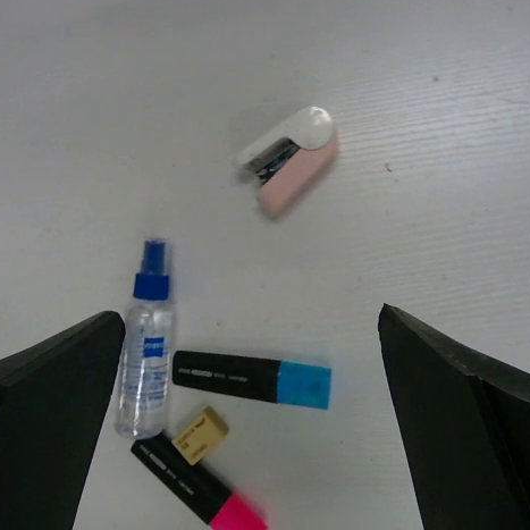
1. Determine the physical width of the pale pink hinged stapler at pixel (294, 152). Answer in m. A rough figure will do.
Around 0.05m.
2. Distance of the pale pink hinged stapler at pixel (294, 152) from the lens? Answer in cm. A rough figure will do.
Around 27cm.
